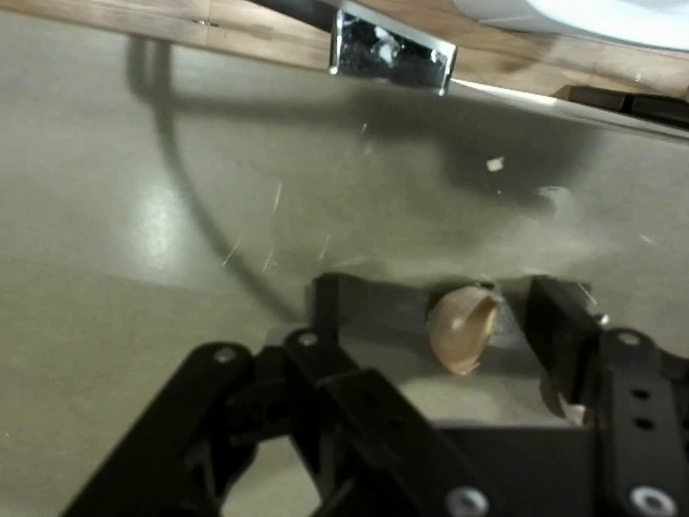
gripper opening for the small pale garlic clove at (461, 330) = 2.0 centimetres.
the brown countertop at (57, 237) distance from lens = 16.7 centimetres.
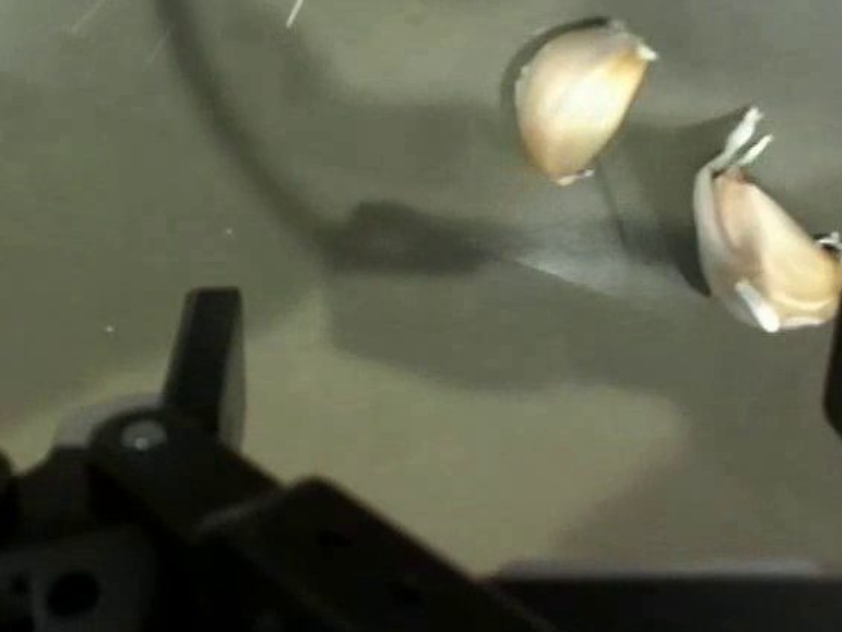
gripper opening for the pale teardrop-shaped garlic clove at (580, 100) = 2.8 centimetres.
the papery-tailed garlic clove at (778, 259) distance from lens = 20.7 centimetres.
